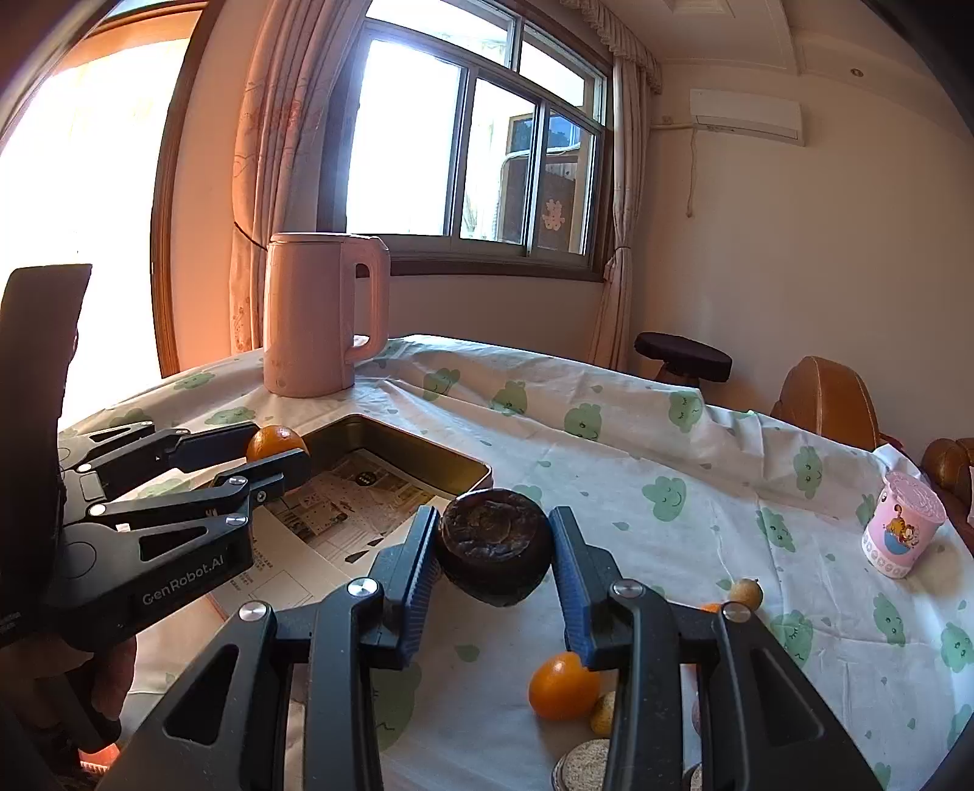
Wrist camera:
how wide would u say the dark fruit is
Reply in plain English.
About 3.5 cm across.
